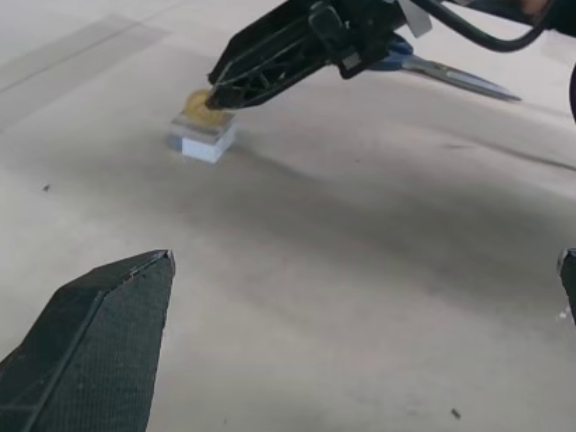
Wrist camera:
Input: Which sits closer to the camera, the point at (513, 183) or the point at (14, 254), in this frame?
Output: The point at (14, 254).
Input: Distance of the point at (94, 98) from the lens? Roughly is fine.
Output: 369 millimetres, roughly.
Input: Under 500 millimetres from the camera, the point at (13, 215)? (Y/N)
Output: Y
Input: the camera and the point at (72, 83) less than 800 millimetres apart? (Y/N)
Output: Y
